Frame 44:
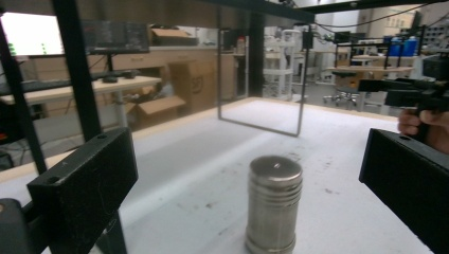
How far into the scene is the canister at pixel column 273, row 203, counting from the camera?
Approximately 0.164m

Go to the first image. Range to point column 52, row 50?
Approximately 1.319m

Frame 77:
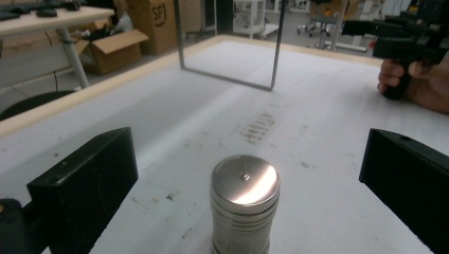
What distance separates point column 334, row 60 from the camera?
Approximately 0.519m

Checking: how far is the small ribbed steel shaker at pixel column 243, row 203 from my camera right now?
Approximately 0.117m

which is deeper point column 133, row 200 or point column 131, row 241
Point column 133, row 200

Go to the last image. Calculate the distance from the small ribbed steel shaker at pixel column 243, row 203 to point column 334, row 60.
Approximately 0.506m

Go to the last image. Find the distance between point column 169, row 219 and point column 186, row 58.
Approximately 0.405m

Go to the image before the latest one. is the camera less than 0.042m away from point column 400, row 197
No

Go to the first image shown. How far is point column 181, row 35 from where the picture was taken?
Approximately 3.072m

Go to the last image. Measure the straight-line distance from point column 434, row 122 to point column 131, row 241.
Approximately 0.407m

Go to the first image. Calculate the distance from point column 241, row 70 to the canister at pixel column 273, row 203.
Approximately 3.385m

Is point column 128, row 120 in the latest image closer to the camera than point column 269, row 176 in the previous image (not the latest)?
No

